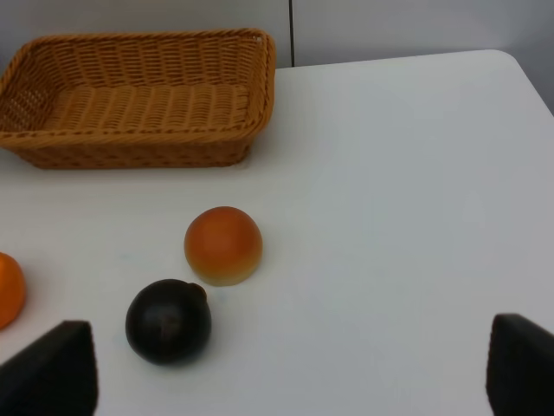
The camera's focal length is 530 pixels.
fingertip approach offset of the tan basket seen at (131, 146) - 39.0 cm
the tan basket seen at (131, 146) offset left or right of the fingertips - 13.1 cm to the left
